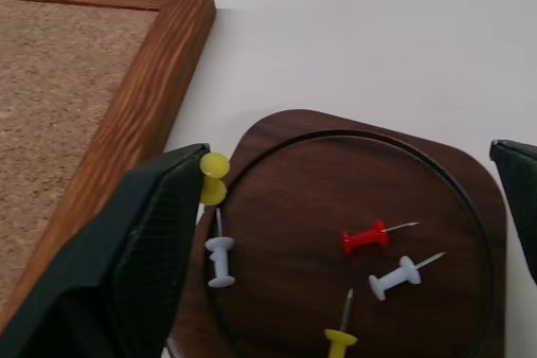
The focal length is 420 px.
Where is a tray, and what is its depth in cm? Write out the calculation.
Pixel: (292, 156)
Edge pixels: (336, 117), (336, 328)
Apparent span = 328 - 117 = 211 px
Physical span ≈ 7.0 cm
Depth = focal length × physical span / apparent span = 420 × 7.0 / 211 = 13.9 cm
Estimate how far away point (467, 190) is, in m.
0.14
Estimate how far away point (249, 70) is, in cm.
18.1
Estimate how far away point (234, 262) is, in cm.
12.2
